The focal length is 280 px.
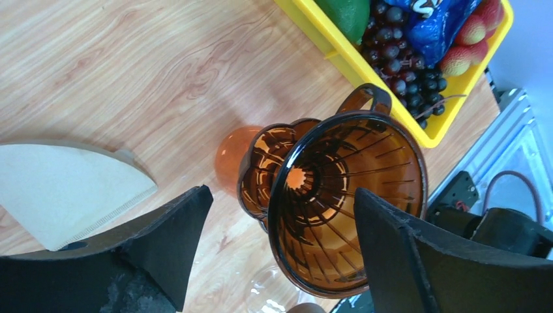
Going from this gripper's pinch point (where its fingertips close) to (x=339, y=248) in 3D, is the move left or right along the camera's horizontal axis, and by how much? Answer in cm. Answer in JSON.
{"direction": "right", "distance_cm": 3.9}

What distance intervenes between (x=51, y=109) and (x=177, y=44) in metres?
0.134

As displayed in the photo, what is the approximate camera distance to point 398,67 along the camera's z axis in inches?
13.69

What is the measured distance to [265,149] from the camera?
0.198m

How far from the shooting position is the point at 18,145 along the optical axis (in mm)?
235

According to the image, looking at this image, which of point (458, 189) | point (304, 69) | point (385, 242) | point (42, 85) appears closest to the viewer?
point (385, 242)

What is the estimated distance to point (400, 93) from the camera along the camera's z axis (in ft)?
1.213

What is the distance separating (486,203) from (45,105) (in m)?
0.676

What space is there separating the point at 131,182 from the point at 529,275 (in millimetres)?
310

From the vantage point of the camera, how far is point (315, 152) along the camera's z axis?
196 millimetres

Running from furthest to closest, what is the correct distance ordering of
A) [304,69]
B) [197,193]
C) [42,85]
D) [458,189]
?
1. [458,189]
2. [304,69]
3. [42,85]
4. [197,193]

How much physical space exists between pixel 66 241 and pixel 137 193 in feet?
0.262

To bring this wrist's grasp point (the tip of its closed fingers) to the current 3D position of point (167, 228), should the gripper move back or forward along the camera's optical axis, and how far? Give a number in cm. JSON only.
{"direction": "back", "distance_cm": 5.1}

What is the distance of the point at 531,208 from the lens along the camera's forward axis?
59.6cm

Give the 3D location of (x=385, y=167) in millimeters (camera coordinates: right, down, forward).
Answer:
(68, 5, 184)

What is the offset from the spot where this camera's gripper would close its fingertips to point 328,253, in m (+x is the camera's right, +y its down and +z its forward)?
(0.032, 0.043, 0.032)

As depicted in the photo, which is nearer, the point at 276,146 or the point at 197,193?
the point at 197,193

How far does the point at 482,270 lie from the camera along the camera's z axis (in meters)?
0.054

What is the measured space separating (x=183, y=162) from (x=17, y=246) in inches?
6.63

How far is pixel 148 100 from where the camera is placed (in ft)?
0.955

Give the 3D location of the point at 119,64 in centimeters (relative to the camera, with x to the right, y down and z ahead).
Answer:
(-16.1, -9.4, 27.7)

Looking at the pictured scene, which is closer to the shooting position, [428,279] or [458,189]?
[428,279]

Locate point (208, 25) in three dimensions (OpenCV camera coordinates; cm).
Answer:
(-8.0, -14.5, 30.5)

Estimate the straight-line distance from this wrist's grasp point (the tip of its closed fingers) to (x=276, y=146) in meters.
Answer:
0.053

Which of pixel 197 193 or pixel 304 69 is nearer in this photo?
pixel 197 193

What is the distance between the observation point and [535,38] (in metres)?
0.472

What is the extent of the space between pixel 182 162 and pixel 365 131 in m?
0.217
